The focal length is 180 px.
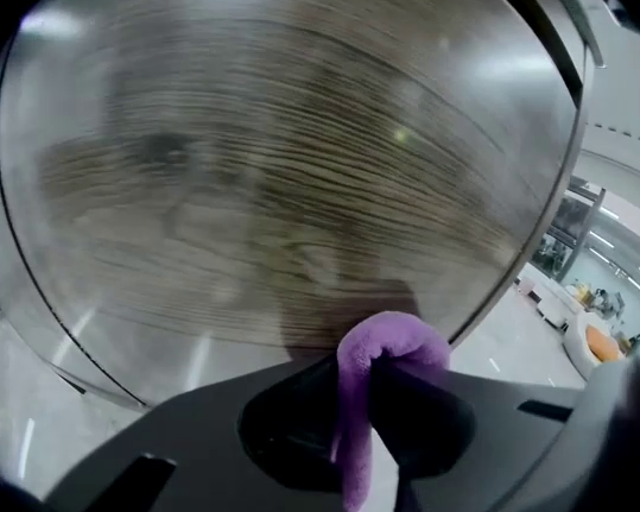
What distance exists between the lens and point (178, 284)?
7.5cm

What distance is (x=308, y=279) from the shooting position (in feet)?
0.260

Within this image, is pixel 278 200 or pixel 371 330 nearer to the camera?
pixel 278 200

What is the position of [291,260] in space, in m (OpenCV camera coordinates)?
(-0.012, 0.002, 0.074)

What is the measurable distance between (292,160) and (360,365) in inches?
3.72

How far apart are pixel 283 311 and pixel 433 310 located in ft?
0.300

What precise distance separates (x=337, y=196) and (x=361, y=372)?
0.085m

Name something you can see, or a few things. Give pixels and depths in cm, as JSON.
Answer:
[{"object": "purple cloth", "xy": [382, 346], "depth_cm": 8.1}, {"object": "wood-grain cabinet door", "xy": [284, 179], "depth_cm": 5.8}]

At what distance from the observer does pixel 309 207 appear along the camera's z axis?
0.209 feet

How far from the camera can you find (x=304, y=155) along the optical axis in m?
0.055

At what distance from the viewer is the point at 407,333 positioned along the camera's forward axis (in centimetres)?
8.1

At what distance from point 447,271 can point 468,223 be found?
0.029 metres

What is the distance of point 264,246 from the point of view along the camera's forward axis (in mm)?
70

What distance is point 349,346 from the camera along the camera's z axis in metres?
0.084

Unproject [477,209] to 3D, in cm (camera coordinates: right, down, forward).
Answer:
(7.8, -2.5, 6.9)

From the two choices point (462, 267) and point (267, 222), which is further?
point (462, 267)

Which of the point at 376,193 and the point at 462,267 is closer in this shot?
the point at 376,193

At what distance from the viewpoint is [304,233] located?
0.068 meters
